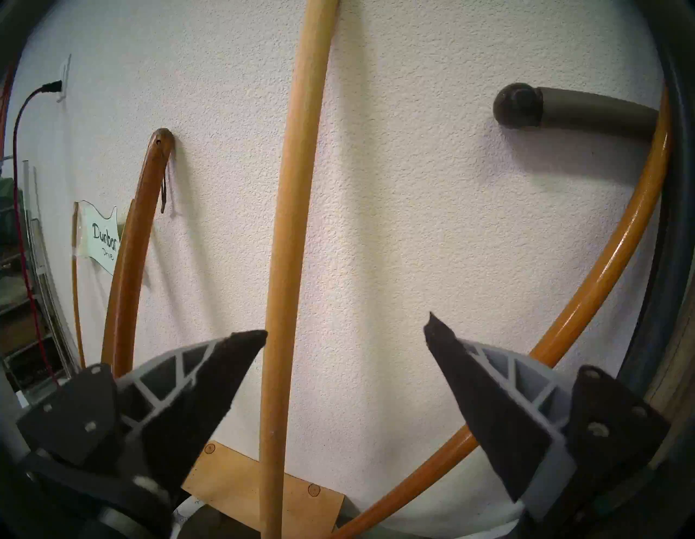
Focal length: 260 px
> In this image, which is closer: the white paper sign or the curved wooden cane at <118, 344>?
curved wooden cane
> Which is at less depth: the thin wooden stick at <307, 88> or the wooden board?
thin wooden stick
